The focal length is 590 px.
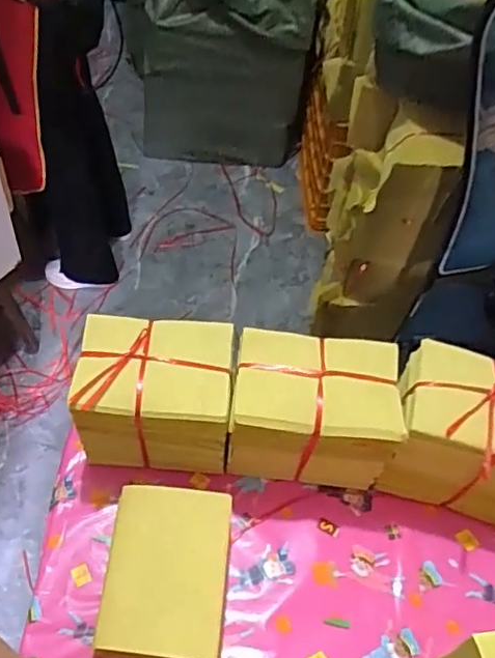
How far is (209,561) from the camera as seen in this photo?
0.552 metres

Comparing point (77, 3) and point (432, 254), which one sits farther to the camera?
point (432, 254)

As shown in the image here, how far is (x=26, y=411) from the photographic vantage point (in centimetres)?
151.2

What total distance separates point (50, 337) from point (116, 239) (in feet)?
1.263

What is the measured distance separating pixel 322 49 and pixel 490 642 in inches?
68.18

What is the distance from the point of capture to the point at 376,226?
1.410 metres

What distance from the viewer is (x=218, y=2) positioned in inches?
69.70

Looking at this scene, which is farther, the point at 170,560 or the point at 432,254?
the point at 432,254

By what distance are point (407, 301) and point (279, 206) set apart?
685 millimetres

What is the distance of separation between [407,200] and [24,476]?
1.095 metres

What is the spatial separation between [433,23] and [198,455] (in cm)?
94.2

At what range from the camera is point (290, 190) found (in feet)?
6.742

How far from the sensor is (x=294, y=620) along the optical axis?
0.591 metres

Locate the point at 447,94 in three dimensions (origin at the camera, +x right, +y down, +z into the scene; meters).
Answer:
(0.358, -0.426, 1.232)

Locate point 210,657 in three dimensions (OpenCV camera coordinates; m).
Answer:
(-0.033, 0.290, 0.494)

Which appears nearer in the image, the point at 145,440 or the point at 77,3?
the point at 145,440

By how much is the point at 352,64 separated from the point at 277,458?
1195 mm

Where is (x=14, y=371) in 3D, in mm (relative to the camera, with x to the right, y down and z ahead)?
(-663, 122, 1594)

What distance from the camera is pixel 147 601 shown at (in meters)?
0.527

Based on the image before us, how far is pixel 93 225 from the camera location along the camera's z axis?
180.1 centimetres

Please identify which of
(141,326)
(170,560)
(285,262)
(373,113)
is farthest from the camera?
(285,262)

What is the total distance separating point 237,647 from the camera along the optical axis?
56.7 centimetres

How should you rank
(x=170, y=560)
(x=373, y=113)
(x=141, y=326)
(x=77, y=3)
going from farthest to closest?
(x=373, y=113) > (x=77, y=3) > (x=141, y=326) > (x=170, y=560)
